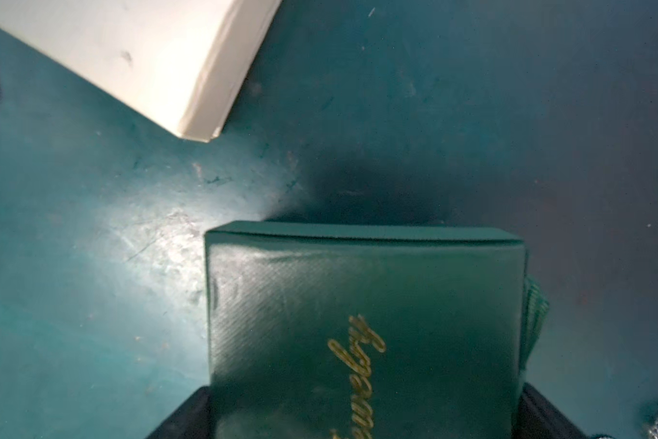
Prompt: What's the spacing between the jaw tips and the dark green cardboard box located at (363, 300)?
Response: Measured at the fingertips, my distance to the dark green cardboard box located at (363, 300) is 3.7 cm.

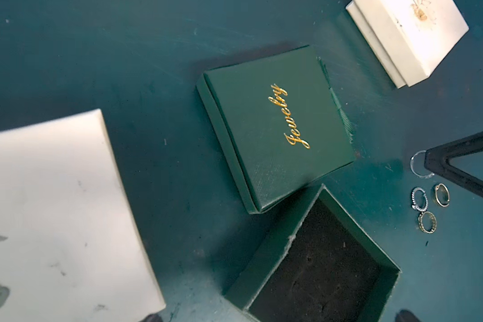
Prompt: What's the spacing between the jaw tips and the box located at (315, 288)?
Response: Measured at the fingertips, my distance to the box located at (315, 288) is 9.2 cm.

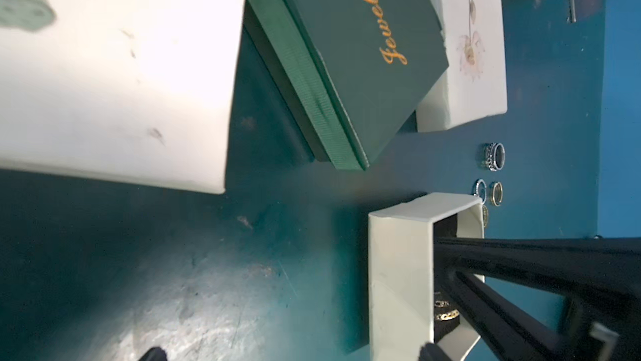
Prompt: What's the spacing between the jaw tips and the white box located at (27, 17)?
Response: Measured at the fingertips, my distance to the white box located at (27, 17) is 9.8 cm.

